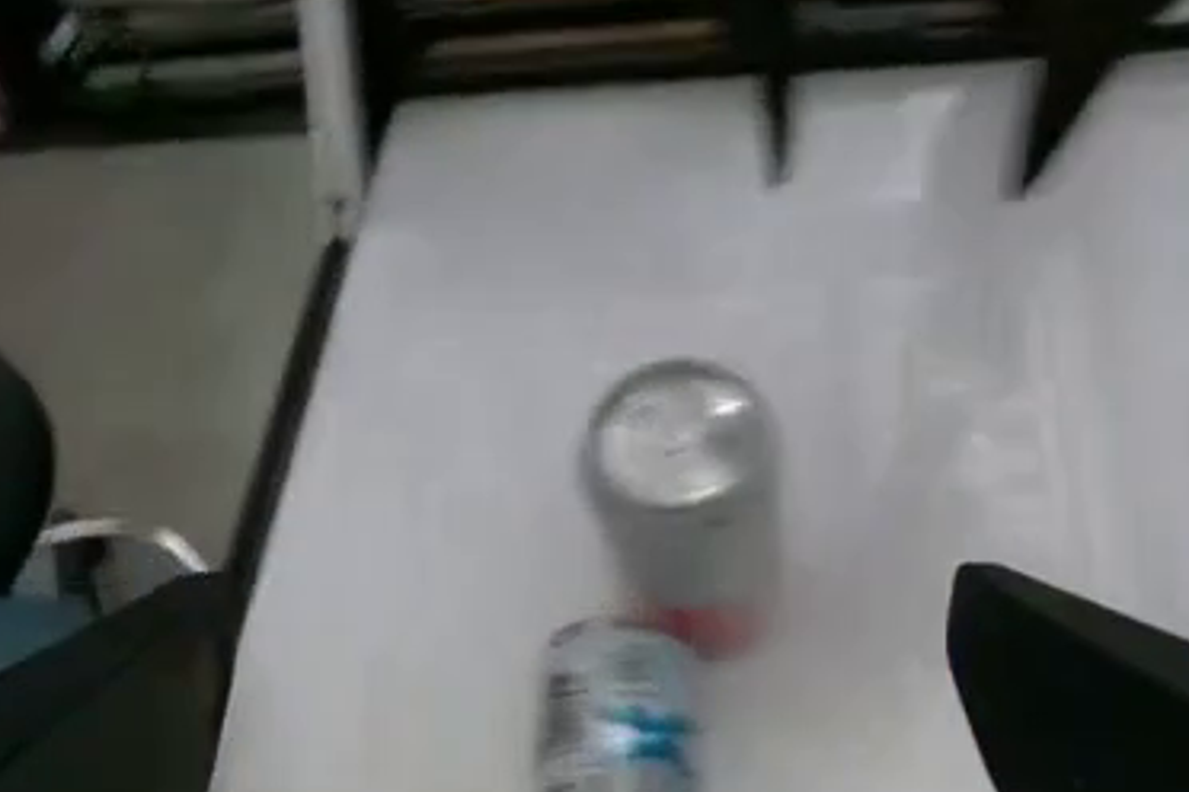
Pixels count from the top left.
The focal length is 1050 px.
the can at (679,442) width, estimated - 5.7 centimeters
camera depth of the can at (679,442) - 32.8 centimeters
